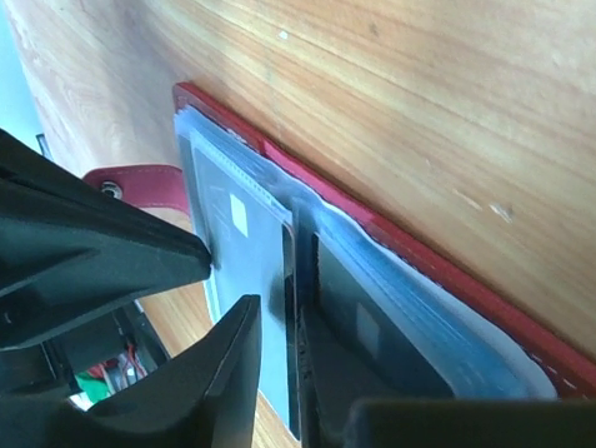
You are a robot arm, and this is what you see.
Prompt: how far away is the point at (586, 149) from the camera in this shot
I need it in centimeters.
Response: 6.9 cm.

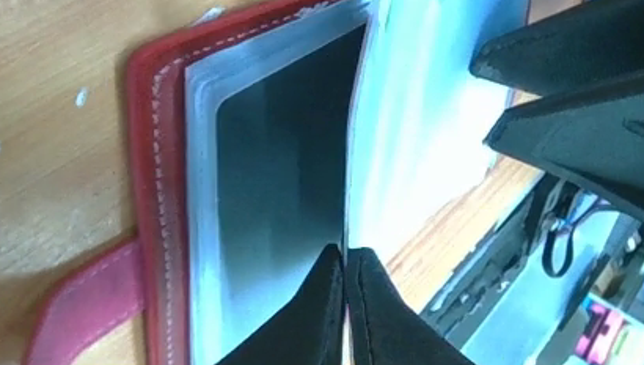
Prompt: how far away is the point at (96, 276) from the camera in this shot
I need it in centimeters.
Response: 13.1 cm.

